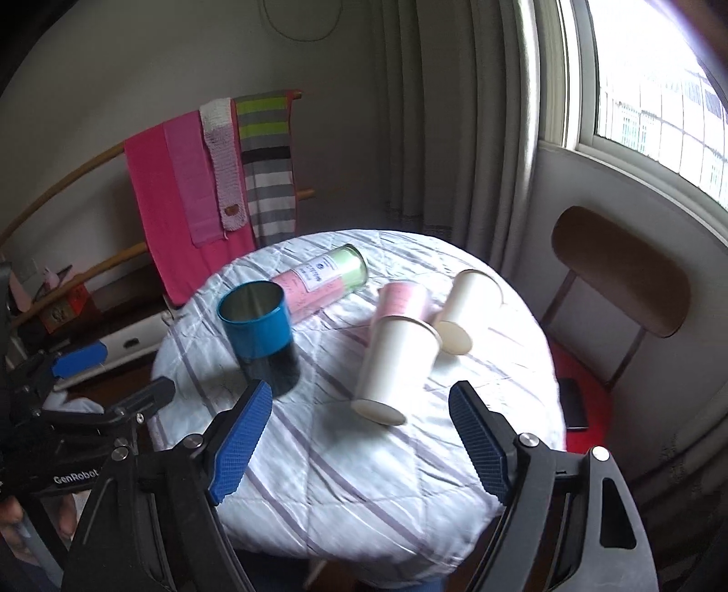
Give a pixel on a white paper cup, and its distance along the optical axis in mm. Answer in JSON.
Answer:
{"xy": [394, 364], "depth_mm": 235}

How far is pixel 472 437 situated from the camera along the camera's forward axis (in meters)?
0.09

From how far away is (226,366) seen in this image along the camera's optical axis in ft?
1.02

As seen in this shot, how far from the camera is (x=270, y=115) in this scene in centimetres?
86.3

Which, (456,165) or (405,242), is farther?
(456,165)

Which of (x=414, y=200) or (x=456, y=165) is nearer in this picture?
(x=456, y=165)

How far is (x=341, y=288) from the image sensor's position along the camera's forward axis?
1.223ft

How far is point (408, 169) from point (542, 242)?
0.66 metres

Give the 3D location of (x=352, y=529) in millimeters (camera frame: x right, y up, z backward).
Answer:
(-5, -174, -175)

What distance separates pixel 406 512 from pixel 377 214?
155.1 cm

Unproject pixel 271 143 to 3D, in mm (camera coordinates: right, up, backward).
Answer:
(-346, 665, -927)

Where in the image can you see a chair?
(619, 273)

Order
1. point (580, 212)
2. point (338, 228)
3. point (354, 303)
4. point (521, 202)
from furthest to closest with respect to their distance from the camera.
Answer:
point (338, 228)
point (521, 202)
point (580, 212)
point (354, 303)

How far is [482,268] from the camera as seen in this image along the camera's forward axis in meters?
0.45

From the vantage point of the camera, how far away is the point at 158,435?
0.773ft

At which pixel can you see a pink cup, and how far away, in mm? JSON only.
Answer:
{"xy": [403, 298], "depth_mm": 306}

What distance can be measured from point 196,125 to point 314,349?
103.7 centimetres

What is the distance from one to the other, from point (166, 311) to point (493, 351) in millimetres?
1322

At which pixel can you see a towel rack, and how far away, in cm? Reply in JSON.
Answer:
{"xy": [135, 251], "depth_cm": 87.1}

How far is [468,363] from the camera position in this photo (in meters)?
0.29

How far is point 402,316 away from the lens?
0.26 metres
